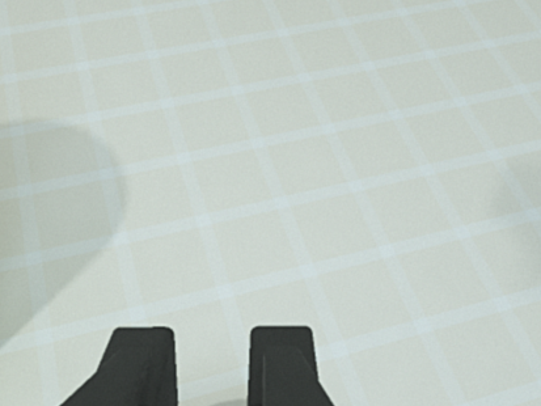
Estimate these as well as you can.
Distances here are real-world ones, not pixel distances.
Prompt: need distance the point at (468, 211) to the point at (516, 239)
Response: approx. 2.7 cm

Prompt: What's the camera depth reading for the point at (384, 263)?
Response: approx. 34.3 cm

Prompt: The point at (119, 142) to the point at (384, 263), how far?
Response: approx. 15.6 cm

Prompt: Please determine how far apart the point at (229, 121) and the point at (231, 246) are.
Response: approx. 8.3 cm

